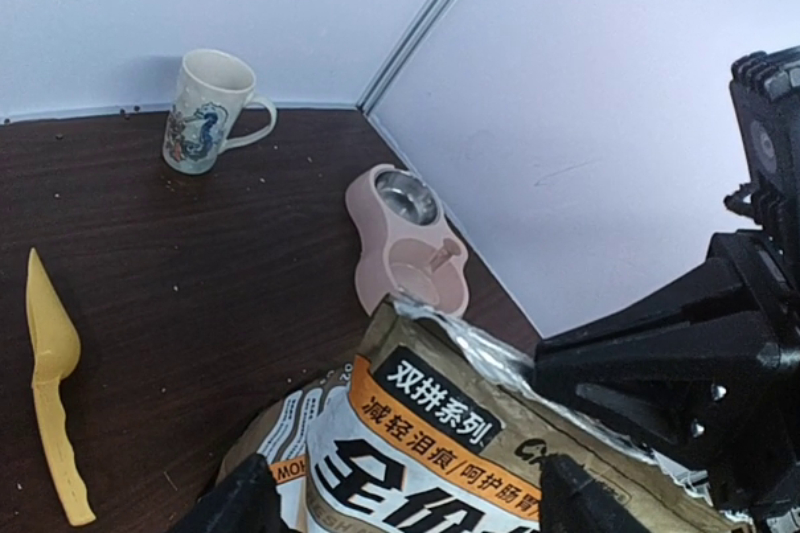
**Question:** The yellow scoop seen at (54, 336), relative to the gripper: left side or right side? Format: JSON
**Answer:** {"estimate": "left"}

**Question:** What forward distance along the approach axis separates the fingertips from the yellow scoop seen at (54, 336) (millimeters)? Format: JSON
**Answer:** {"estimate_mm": 149}

